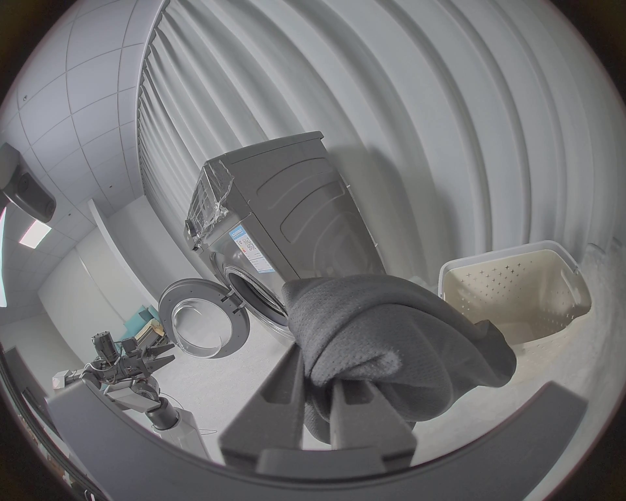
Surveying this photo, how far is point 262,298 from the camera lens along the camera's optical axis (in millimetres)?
722

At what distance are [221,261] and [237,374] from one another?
0.881m

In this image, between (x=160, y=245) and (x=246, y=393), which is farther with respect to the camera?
(x=160, y=245)

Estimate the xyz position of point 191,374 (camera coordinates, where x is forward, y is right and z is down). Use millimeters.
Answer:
(1079, -1090, 1107)

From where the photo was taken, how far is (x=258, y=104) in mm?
598

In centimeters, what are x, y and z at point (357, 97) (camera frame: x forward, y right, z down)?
(44.0, 14.6, -51.8)

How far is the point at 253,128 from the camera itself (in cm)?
73.9

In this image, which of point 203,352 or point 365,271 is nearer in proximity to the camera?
point 365,271

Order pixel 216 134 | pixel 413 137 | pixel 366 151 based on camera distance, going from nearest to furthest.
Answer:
pixel 413 137 < pixel 366 151 < pixel 216 134

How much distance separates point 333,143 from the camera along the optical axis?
1.927 ft

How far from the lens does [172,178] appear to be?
1.500m

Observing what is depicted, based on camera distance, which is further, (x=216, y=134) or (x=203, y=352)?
(x=216, y=134)

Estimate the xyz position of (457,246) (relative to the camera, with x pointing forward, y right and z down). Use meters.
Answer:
(0.620, 0.646, -0.018)

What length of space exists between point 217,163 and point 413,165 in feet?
2.006

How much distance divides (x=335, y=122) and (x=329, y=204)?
15.21 inches

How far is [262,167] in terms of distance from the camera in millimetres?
318

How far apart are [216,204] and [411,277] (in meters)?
0.950

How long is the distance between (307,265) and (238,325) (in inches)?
22.71

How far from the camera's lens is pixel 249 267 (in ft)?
1.244

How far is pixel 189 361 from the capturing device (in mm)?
1273

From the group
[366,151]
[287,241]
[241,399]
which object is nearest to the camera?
[287,241]

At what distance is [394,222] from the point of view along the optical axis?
73.2 centimetres

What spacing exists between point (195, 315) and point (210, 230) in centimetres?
53.2
